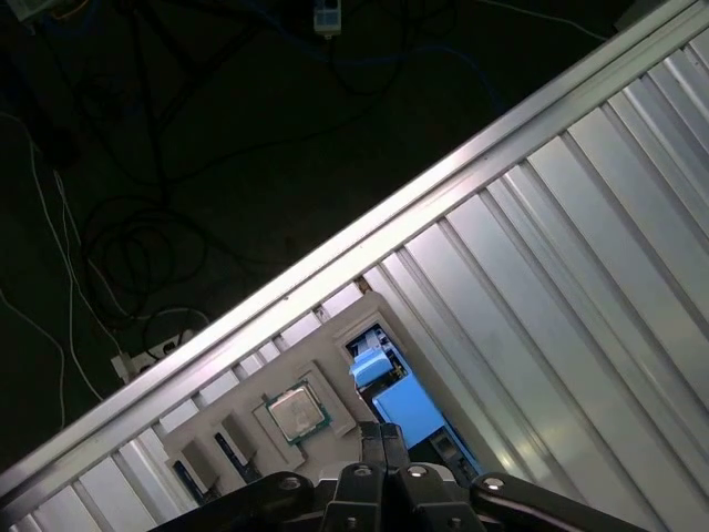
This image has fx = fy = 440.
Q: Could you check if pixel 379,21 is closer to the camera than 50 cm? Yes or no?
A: No.
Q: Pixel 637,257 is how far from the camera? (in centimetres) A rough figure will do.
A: Approximately 34 cm.
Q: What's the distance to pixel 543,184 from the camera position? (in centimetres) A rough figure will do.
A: Approximately 34 cm.
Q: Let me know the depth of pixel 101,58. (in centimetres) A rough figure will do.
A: Approximately 118 cm.
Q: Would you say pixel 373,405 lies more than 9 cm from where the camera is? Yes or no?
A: Yes.
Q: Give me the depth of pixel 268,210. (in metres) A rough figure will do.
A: Approximately 1.17 m.
